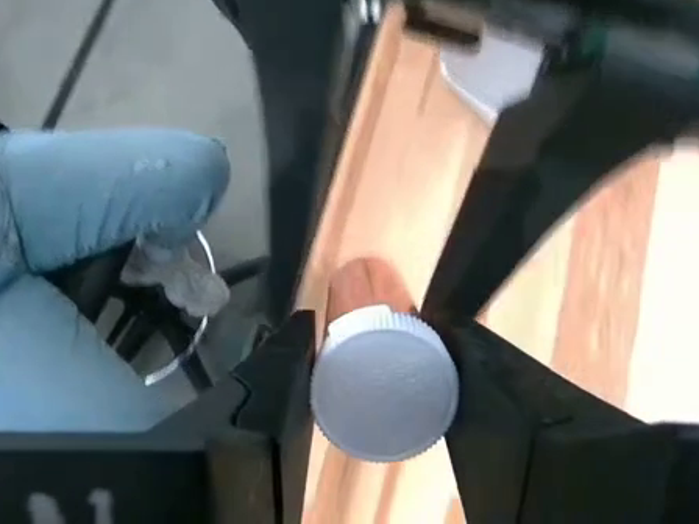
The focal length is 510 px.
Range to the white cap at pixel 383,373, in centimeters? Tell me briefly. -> In camera coordinates, the white cap at pixel 383,373 has a depth of 8.7 centimeters.
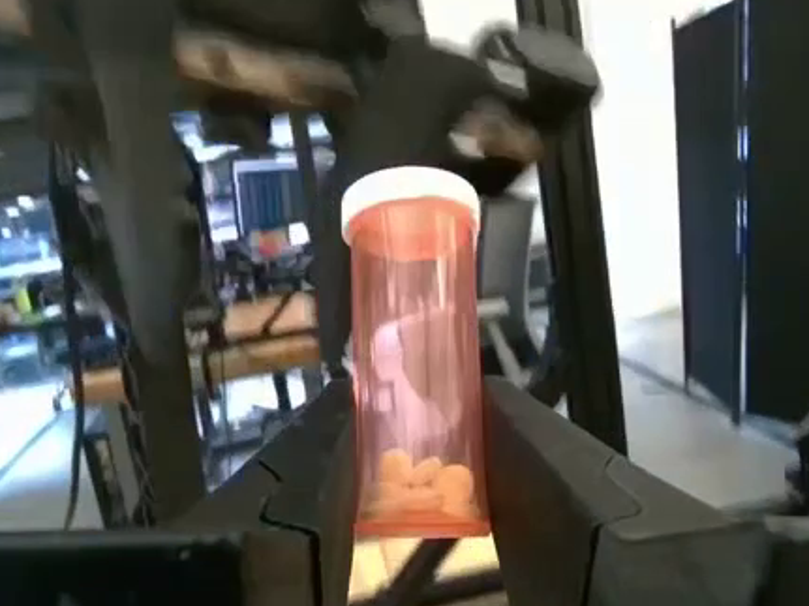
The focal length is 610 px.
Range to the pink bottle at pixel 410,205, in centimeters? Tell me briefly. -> In camera coordinates, the pink bottle at pixel 410,205 has a depth of 10.6 centimeters.
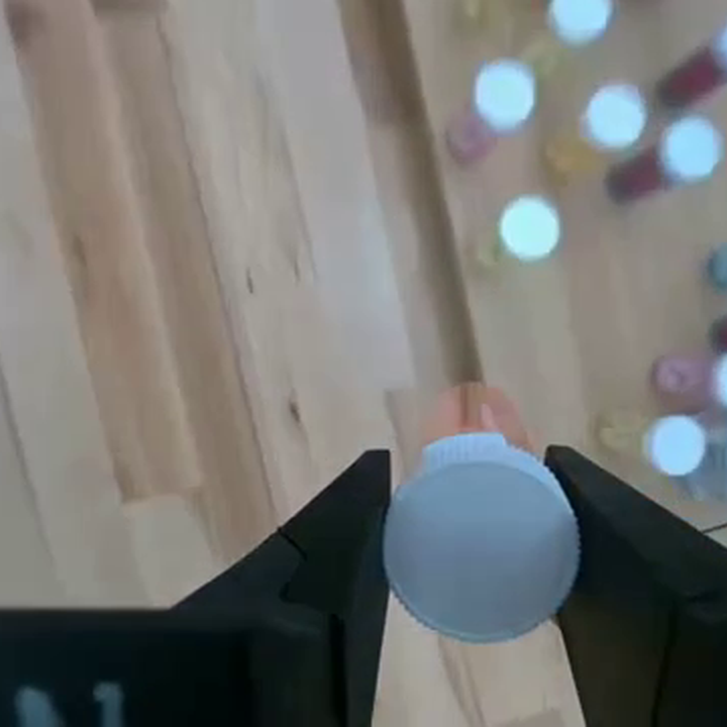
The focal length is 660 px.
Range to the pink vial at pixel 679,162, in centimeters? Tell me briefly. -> In camera coordinates, the pink vial at pixel 679,162 has a depth of 29.0 centimeters.
